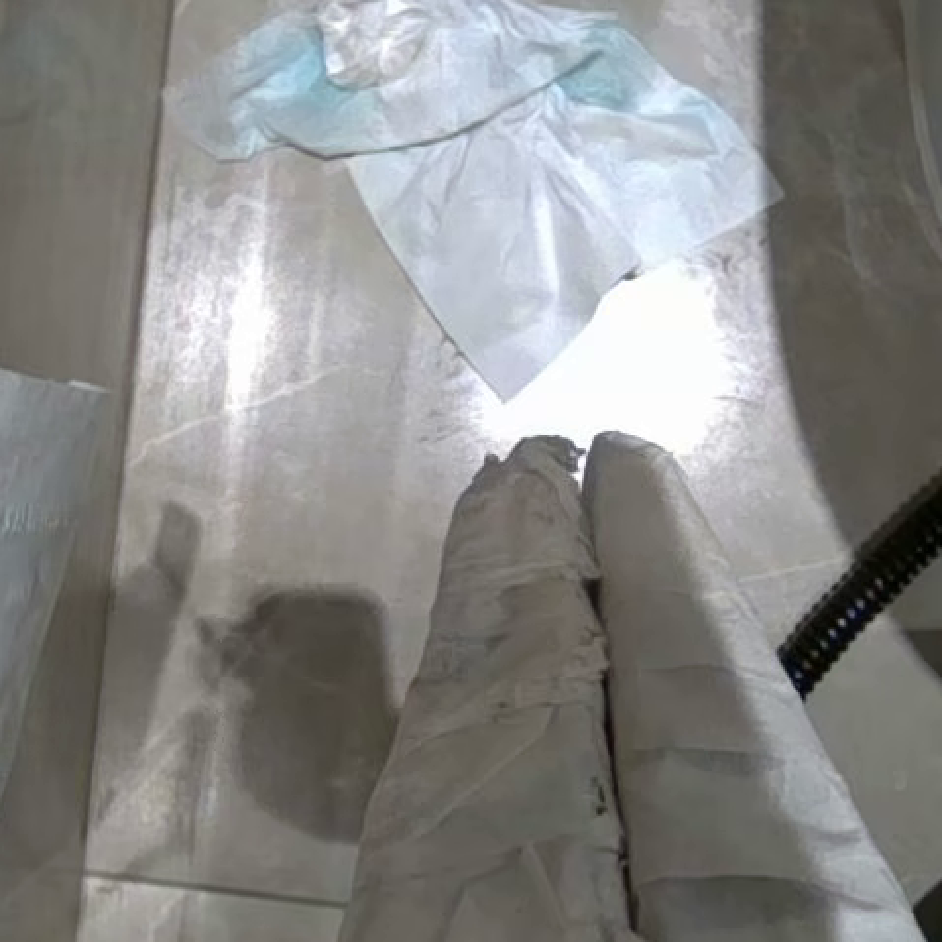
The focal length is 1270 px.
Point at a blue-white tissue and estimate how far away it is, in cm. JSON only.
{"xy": [553, 168], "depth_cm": 58.0}
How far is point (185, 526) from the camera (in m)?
0.59
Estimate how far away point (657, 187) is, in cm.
58.5
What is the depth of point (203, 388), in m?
0.59
